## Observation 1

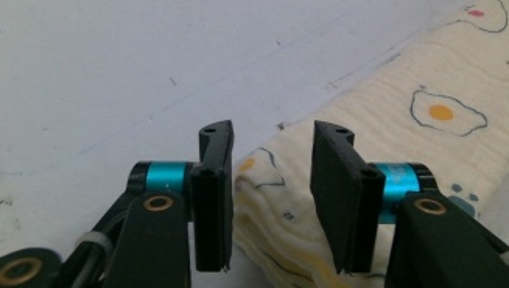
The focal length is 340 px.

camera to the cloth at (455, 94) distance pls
15.4 centimeters.

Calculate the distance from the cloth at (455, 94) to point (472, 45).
Around 4.6 centimeters, point to point.

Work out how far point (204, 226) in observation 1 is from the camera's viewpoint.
Its depth is about 7.5 centimeters.

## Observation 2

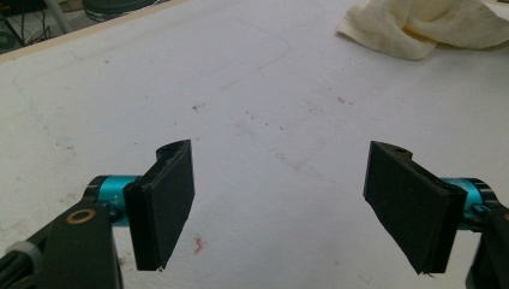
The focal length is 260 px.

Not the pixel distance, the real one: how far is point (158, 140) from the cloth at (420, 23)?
My estimate is 34.0 centimeters.

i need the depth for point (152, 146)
Roughly 22.7 centimeters from the viewpoint.

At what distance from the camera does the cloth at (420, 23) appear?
Close to 32.2 centimeters.

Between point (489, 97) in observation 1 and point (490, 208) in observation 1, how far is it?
It comes to 4.9 centimeters.

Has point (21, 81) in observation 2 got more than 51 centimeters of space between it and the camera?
no

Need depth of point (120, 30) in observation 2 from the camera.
Looks like 38.2 centimeters.

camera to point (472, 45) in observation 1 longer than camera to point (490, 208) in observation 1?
yes

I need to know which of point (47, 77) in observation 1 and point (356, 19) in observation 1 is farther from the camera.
Looks like point (356, 19) in observation 1.

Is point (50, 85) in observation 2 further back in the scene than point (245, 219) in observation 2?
yes

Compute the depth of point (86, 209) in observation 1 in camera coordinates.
Estimated at 12.4 centimeters.

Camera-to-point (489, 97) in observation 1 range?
15.4 centimeters, roughly.

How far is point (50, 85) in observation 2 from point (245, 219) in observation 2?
Around 27.8 centimeters, point to point.

